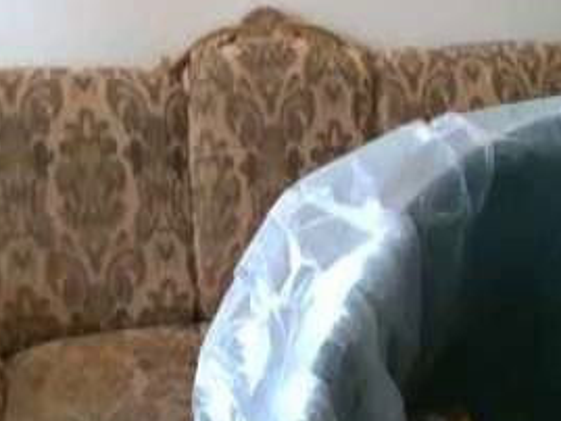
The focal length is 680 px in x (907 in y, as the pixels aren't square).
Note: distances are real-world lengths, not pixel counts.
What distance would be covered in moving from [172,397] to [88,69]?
0.737 metres

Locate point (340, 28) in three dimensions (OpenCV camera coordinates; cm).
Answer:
(18.4, -42.4, 221.7)

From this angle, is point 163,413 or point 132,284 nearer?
point 163,413

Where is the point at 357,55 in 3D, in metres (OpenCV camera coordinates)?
(0.212, -0.323, 1.984)

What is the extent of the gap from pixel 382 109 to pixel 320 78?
0.204 metres

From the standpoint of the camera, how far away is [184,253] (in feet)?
5.988

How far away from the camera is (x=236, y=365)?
9.56 inches

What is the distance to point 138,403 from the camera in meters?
1.407

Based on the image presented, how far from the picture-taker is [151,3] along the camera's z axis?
6.717 ft

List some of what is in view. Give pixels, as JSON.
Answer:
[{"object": "whitish bag liner", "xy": [295, 315]}]

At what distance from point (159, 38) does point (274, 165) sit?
490mm

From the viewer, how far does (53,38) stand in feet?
6.508

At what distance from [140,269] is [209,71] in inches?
17.41

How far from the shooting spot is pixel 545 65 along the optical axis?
2091 mm

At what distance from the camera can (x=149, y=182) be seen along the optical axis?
1.801 metres

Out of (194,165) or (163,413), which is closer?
(163,413)

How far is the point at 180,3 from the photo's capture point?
6.793ft
